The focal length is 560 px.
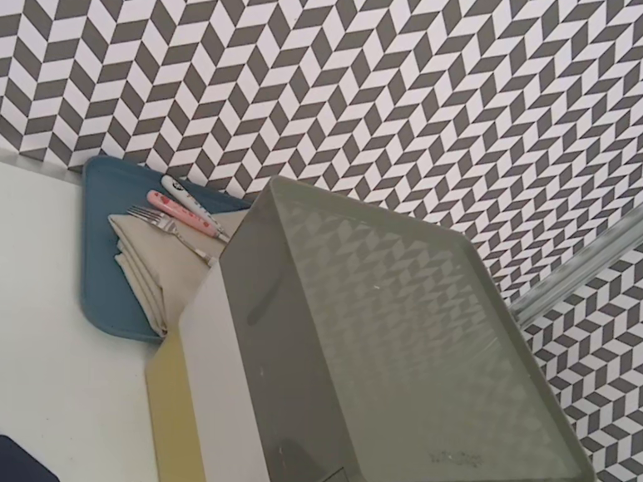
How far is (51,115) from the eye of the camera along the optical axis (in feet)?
1.738

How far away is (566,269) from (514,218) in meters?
0.197

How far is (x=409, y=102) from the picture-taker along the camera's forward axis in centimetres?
67.0

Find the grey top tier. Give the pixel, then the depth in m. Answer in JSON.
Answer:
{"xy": [410, 359], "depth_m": 0.346}

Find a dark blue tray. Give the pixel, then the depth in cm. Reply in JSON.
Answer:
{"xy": [108, 256], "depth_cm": 50.9}

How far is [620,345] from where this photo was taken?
930 mm

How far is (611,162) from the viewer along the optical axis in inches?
33.34

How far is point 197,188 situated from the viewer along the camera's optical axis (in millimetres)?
642

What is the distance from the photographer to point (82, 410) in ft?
1.335

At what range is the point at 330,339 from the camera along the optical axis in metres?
0.311

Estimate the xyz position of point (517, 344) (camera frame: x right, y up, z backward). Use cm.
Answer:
(13.7, -7.3, -43.4)

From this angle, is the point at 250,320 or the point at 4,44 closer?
the point at 250,320

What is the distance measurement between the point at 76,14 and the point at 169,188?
0.186m

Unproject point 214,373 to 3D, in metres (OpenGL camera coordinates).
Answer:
(-0.073, -0.087, -0.370)

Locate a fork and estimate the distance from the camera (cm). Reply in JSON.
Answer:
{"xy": [171, 230], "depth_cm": 56.7}

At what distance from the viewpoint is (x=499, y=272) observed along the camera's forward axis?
95.6cm

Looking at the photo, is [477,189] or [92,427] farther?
[477,189]

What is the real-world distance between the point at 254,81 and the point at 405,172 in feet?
0.789

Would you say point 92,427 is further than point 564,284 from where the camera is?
No

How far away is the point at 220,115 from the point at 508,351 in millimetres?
354
